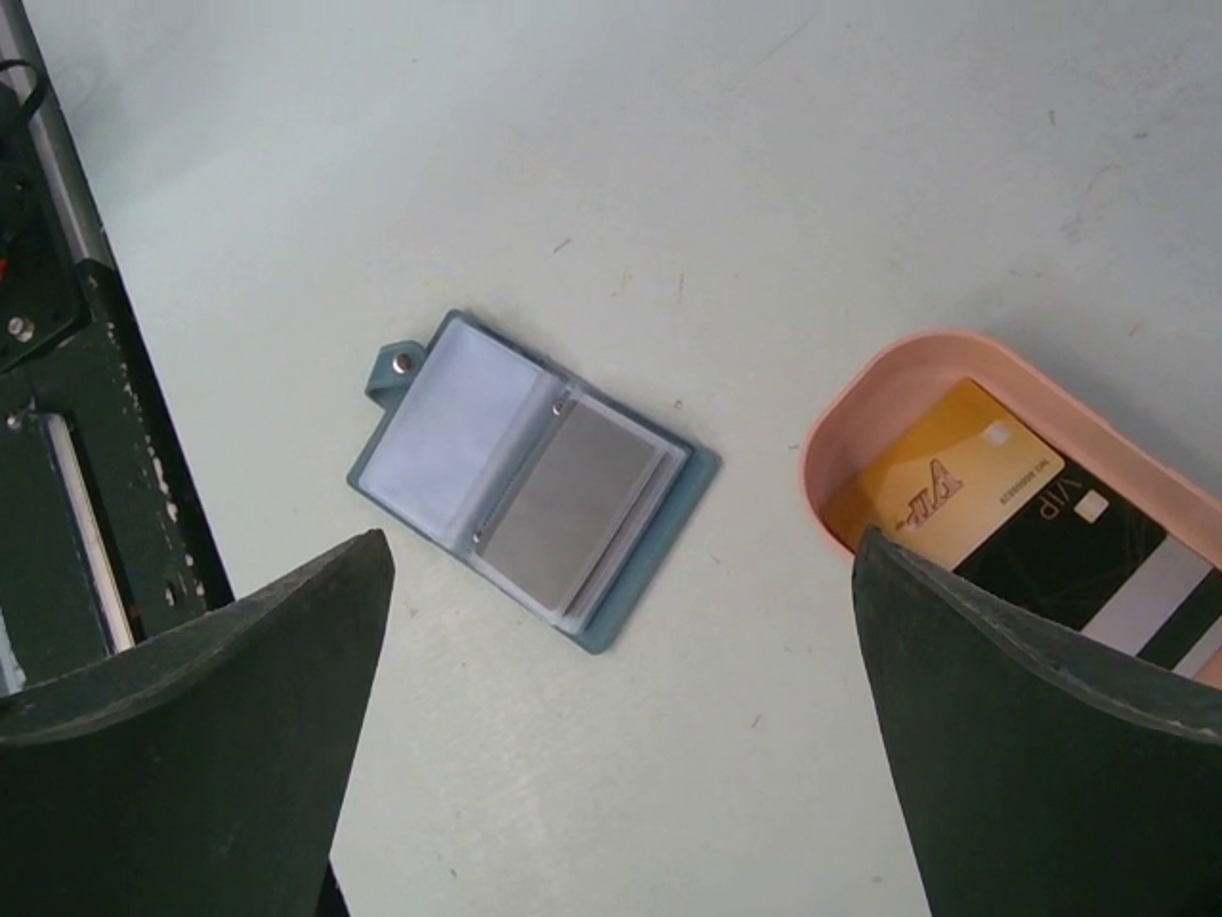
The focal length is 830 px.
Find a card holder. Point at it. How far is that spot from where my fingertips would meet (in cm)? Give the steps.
Where the fingertips would meet: at (618, 552), depth ≈ 14.9 cm
Card holder: at (550, 488), depth ≈ 37.9 cm
Forward = object depth − fingertip depth = 37.9 − 14.9 = 23.0 cm
Right of the fingertips ≈ -3.4 cm
Down from the fingertips ≈ -0.4 cm
Straight-line distance = √(forward² + right² + down²) = √(23.0² + (-3.4)² + (-0.4)²) = 23.3 cm
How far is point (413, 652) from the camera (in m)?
0.394
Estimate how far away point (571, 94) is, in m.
0.434
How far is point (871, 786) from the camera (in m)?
0.334
